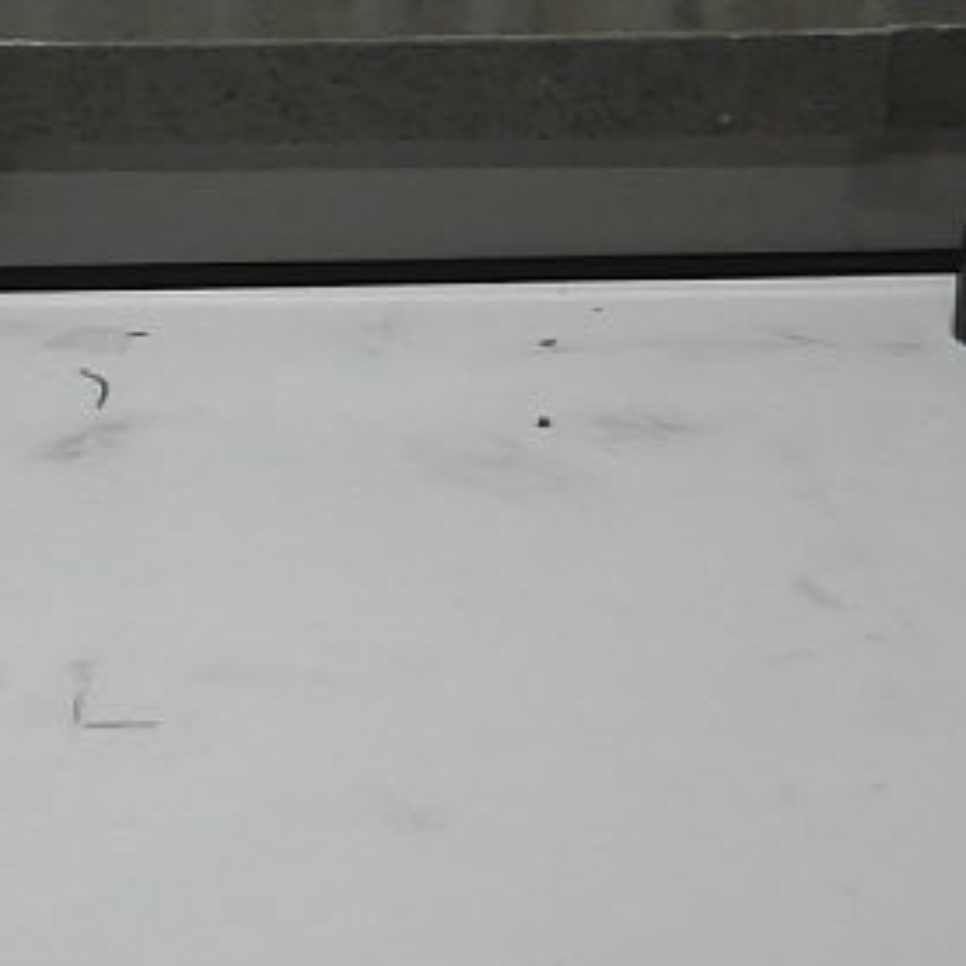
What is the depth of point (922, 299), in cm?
63.6
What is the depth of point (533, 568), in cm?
46.7
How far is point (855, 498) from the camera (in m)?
0.500
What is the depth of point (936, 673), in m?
0.420
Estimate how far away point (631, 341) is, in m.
0.612
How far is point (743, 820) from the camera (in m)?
0.369
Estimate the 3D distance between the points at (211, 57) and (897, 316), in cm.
26.5
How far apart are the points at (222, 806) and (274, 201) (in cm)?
32.8
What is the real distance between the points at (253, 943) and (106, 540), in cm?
17.1
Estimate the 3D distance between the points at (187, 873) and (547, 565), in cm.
15.0
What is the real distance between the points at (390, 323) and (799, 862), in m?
0.315
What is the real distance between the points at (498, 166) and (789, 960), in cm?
38.3
